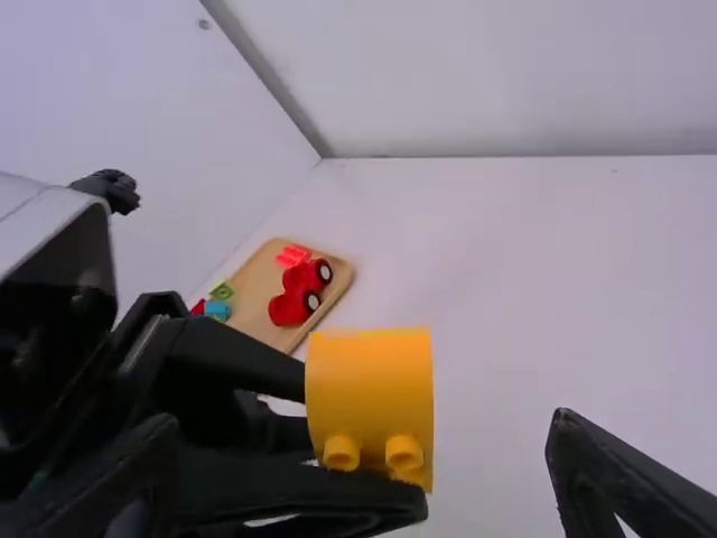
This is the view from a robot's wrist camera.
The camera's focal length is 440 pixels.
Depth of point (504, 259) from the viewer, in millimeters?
roughly 401 millimeters
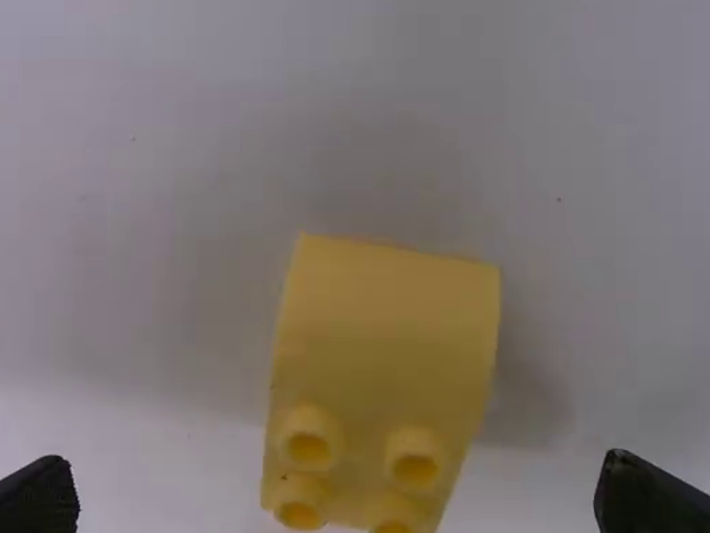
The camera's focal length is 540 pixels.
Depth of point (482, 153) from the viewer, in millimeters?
roughly 78 millimeters
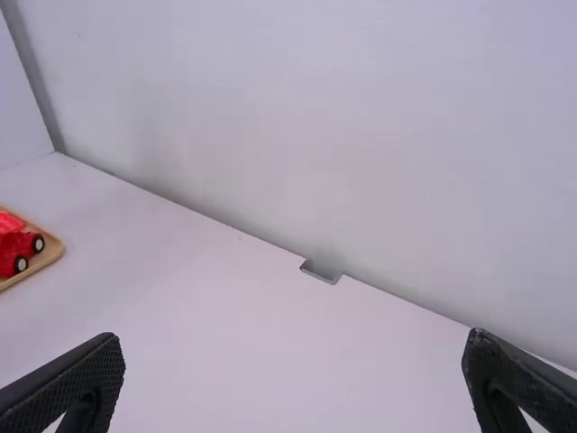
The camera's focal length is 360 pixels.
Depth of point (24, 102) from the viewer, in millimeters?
roughly 787 millimeters
